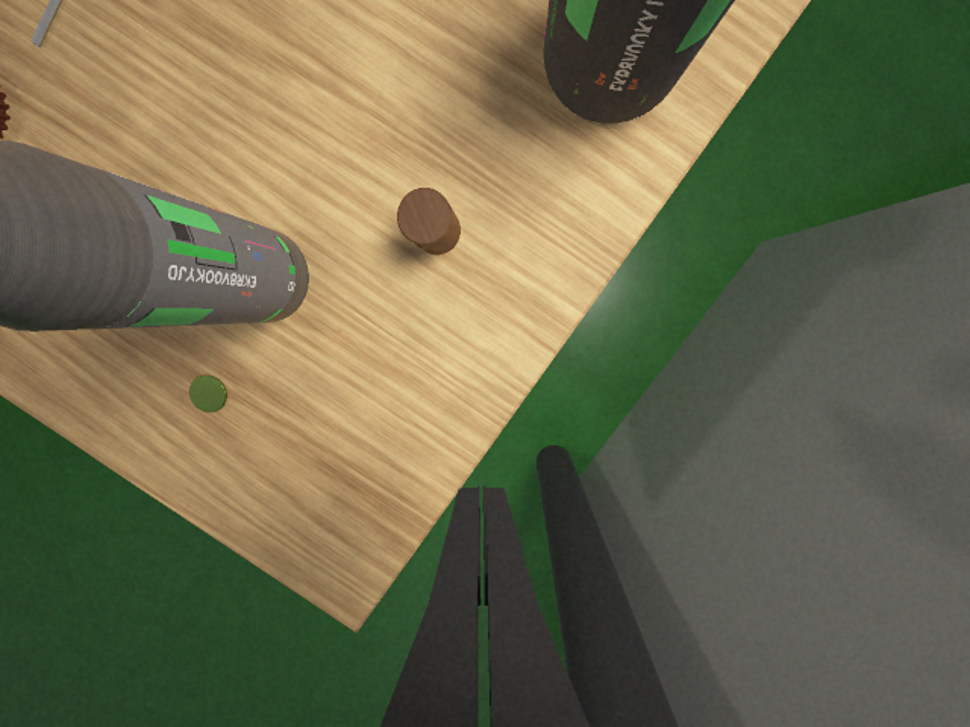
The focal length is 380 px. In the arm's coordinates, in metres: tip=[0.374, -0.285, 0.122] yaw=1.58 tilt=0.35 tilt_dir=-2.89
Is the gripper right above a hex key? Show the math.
Hex key: at (46, 21)
Going straight down, the gripper lands at: (500, 388)
Gap right in the image ≈ -0.262 m
Gap up in the image ≈ 0.217 m
Image right, in the arm's axes = (cos(yaw), sin(yaw)) = (cos(1.58), sin(1.58)) = (-0.009, 1.000)
Image up, in the arm's axes = (-sin(yaw), cos(yaw)) = (-1.000, -0.009)
Move = gap right × image right + gap up × image up = -0.262 × (-0.009, 1.000) + 0.217 × (-1.000, -0.009) = (-0.215, -0.264) m
Goal = tip + move = (0.374, -0.285) + (-0.215, -0.264) = (0.159, -0.549) m
Distance to move = √((-0.215)² + (-0.264)²) = 0.340 m
Lined up (within 0.02 m)? 0.340 ≥ 0.02, so no
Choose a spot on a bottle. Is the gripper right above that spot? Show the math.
Bottle: at (131, 253)
Going straight down, the gripper lands at: (500, 388)
Gap right in the image ≈ -0.116 m
Gap up in the image ≈ 0.067 m
Image right, in the arm's axes = (cos(yaw), sin(yaw)) = (cos(1.58), sin(1.58)) = (-0.009, 1.000)
Image up, in the arm's axes = (-sin(yaw), cos(yaw)) = (-1.000, -0.009)
Move = gap right × image right + gap up × image up = -0.116 × (-0.009, 1.000) + 0.067 × (-1.000, -0.009) = (-0.066, -0.117) m
Goal = tip + move = (0.374, -0.285) + (-0.066, -0.117) = (0.308, -0.402) m
Distance to move = √((-0.066)² + (-0.117)²) = 0.134 m
Lined up (within 0.02 m)? 0.134 ≥ 0.02, so no
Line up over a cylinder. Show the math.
Cylinder: at (429, 221)
Going straight down, the gripper lands at: (500, 388)
Gap right in the image ≈ -0.033 m
Gap up in the image ≈ 0.091 m
Image right, in the arm's axes = (cos(yaw), sin(yaw)) = (cos(1.58), sin(1.58)) = (-0.009, 1.000)
Image up, in the arm's axes = (-sin(yaw), cos(yaw)) = (-1.000, -0.009)
Move = gap right × image right + gap up × image up = -0.033 × (-0.009, 1.000) + 0.091 × (-1.000, -0.009) = (-0.091, -0.034) m
Goal = tip + move = (0.374, -0.285) + (-0.091, -0.034) = (0.283, -0.319) m
Distance to move = √((-0.091)² + (-0.034)²) = 0.097 m
Lined up to begin with (within 0.02 m)? 0.097 ≥ 0.02, so no
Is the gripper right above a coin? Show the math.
Coin: at (208, 393)
Going straight down, the gripper lands at: (500, 388)
Gap right in the image ≈ -0.188 m
Gap up in the image ≈ -0.002 m
Image right, in the arm's axes = (cos(yaw), sin(yaw)) = (cos(1.58), sin(1.58)) = (-0.009, 1.000)
Image up, in the arm's axes = (-sin(yaw), cos(yaw)) = (-1.000, -0.009)
Move = gap right × image right + gap up × image up = -0.188 × (-0.009, 1.000) + (-0.002) × (-1.000, -0.009) = (0.004, -0.188) m
Goal = tip + move = (0.374, -0.285) + (0.004, -0.188) = (0.378, -0.473) m
Distance to move = √(0.004² + (-0.188)²) = 0.188 m
Lined up (within 0.02 m)? 0.188 ≥ 0.02, so no
